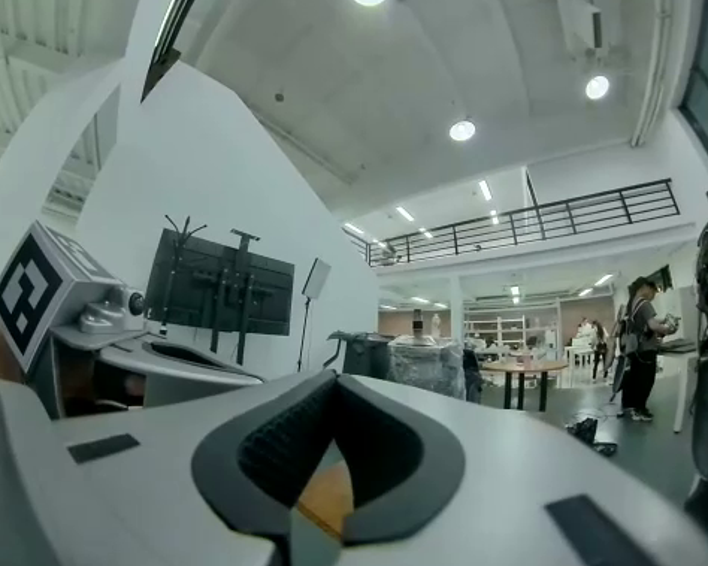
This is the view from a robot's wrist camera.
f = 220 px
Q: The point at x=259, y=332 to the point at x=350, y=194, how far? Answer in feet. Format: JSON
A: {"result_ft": 19.2}
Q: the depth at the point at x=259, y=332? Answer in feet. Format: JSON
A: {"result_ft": 5.6}
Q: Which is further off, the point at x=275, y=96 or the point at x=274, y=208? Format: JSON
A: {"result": "point at x=275, y=96"}
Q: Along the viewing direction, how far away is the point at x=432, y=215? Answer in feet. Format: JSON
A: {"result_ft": 23.5}
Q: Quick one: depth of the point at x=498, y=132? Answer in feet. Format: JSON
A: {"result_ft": 13.1}
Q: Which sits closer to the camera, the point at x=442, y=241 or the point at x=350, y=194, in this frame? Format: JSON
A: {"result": "point at x=442, y=241"}
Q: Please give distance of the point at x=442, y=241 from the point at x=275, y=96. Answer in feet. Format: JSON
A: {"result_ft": 16.3}
